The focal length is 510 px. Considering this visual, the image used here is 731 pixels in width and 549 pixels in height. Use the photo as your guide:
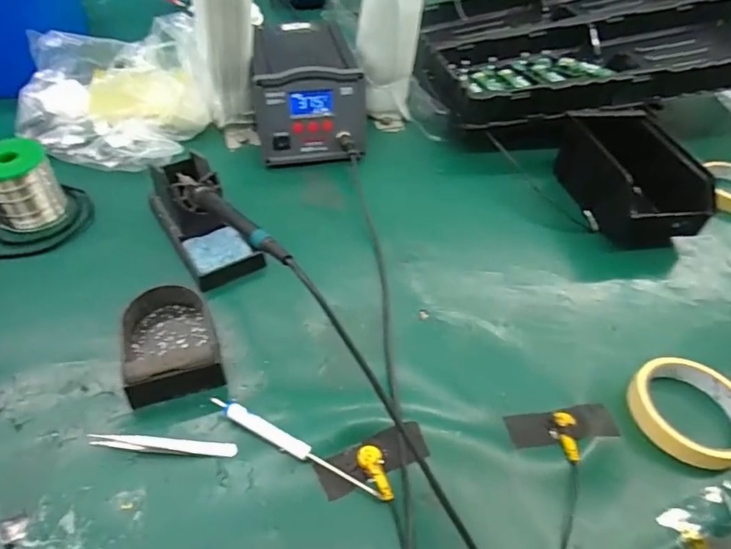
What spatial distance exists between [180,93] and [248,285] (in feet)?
0.973

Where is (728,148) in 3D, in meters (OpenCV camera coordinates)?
(0.498, -0.173, 0.731)

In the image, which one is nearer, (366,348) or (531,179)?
(366,348)

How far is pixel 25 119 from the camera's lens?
0.592m

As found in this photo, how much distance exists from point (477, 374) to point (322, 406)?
132 millimetres

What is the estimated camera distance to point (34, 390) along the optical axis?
0.399 m

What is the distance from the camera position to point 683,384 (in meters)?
0.456

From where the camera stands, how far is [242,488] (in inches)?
14.04

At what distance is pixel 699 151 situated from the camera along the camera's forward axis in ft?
2.434

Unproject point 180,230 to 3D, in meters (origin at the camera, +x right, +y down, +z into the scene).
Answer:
(-0.186, -0.044, 0.507)

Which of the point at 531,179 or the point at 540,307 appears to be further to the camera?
the point at 531,179

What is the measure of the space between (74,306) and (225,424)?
19.2 cm

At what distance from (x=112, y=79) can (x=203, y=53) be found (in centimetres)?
11.5

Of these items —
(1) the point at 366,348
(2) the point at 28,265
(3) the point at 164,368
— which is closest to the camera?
(3) the point at 164,368

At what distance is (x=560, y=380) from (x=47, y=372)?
0.426 metres

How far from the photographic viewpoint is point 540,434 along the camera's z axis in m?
0.397

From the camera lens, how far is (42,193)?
0.517 metres

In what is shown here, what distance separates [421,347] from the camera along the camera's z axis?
449 mm

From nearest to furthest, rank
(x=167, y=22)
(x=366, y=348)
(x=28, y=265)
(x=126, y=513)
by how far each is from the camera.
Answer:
(x=126, y=513)
(x=366, y=348)
(x=28, y=265)
(x=167, y=22)

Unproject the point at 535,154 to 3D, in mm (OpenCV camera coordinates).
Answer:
(211, -149, 652)

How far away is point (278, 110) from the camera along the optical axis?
0.593m

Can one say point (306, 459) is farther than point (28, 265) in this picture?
No

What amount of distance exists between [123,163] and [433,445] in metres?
0.469
